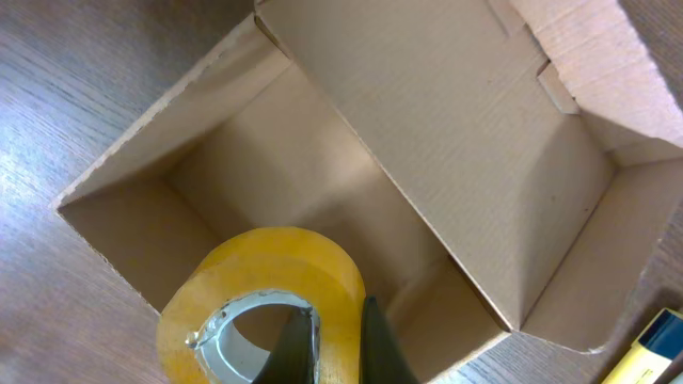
What is the distance between the camera and the spot at pixel [148, 365]? -> 299 mm
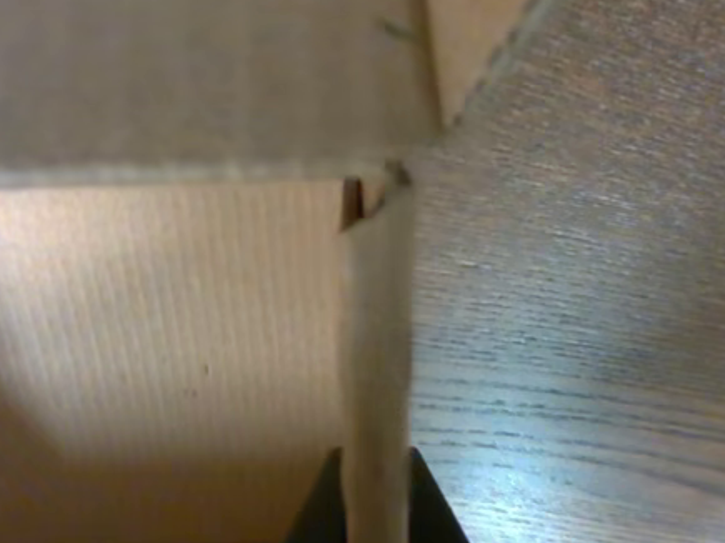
What is the distance between the camera and the spot at pixel [117, 200]? -> 131 mm
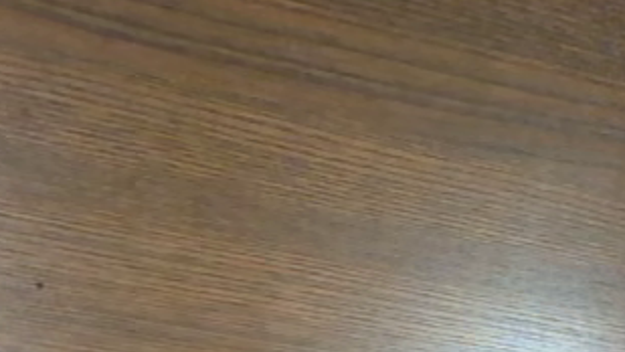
What is the distance between the camera and the spot at pixel [490, 67]? -> 215 mm
